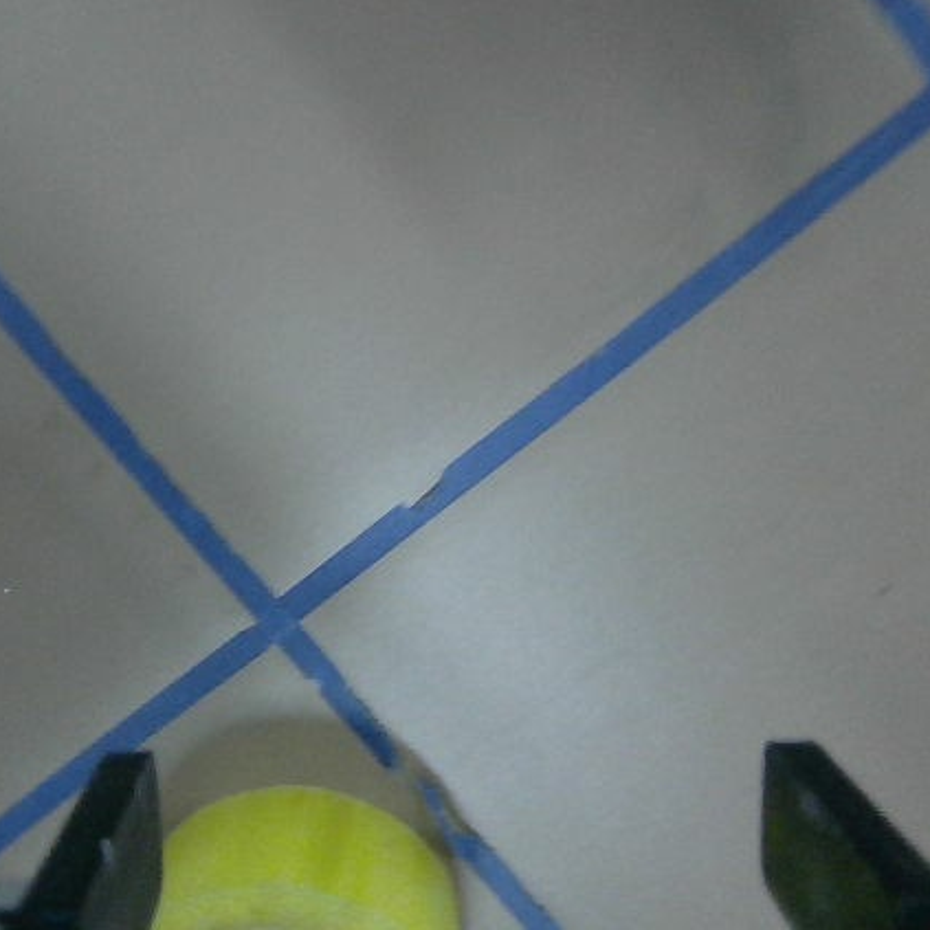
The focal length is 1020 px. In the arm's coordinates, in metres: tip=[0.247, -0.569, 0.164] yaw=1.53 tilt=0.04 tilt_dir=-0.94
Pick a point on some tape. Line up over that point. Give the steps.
Tape: pixel (278, 858)
Where the gripper would land: (438, 531)
Offset right in the picture ≈ -0.048 m
Offset up in the picture ≈ -0.089 m
Picture right, in the arm's axes = (cos(yaw), sin(yaw)) = (cos(1.53), sin(1.53)) = (0.041, 0.999)
Picture up, in the arm's axes = (-sin(yaw), cos(yaw)) = (-0.999, 0.041)
Move = offset right × picture right + offset up × picture up = -0.048 × (0.041, 0.999) + (-0.089) × (-0.999, 0.041) = (0.087, -0.052) m
Goal = tip + move = (0.247, -0.569) + (0.087, -0.052) = (0.334, -0.621) m
Distance to move = √(0.087² + (-0.052)²) = 0.101 m
Lined up to begin with (within 0.02 m)? 0.101 ≥ 0.02, so no
